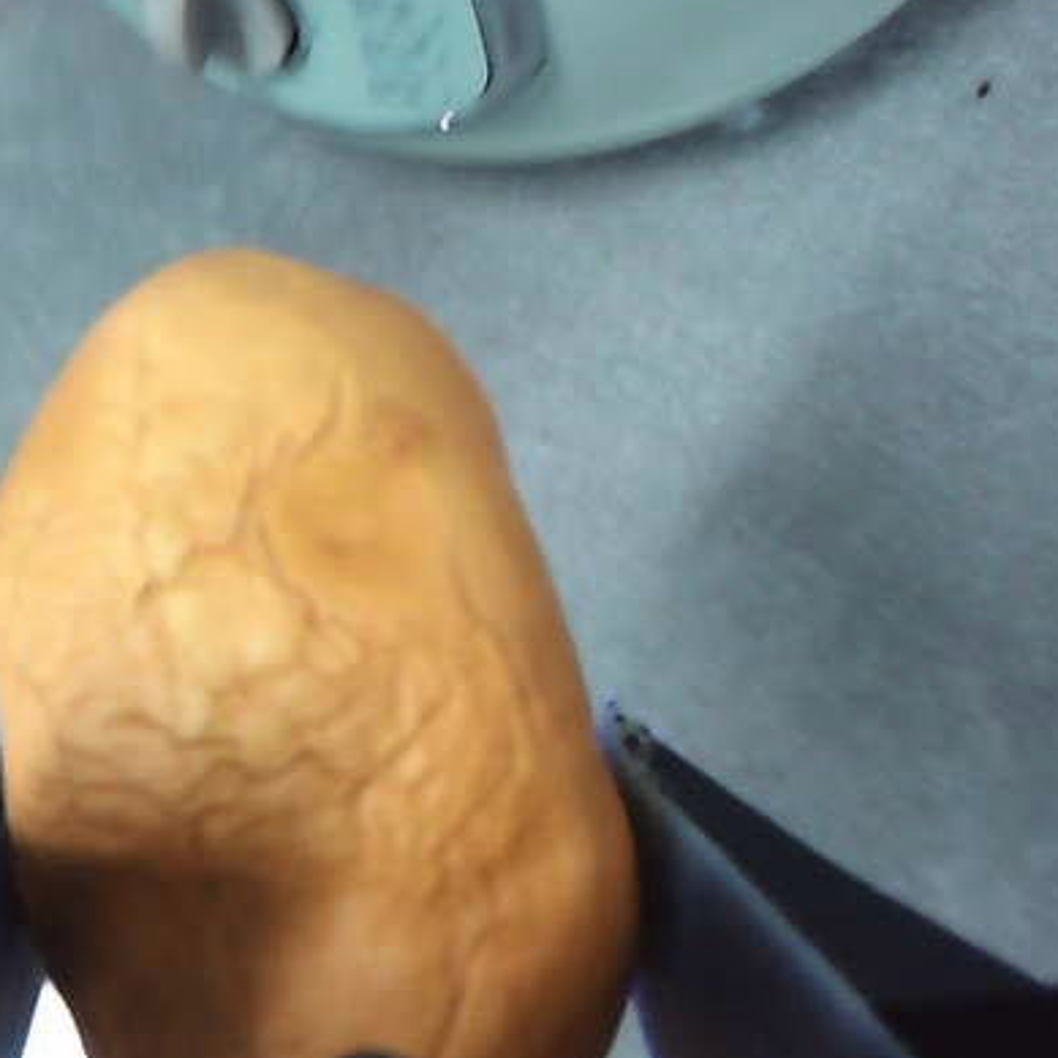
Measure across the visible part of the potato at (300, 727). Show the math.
Actual size ≈ 4.8 cm
Edge pixels: (9, 822), (571, 640)
Apparent size = √((571 − 9)² + (822 − 640)²) = 591 px
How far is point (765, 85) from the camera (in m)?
0.275
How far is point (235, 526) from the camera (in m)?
0.093
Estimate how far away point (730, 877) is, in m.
0.097
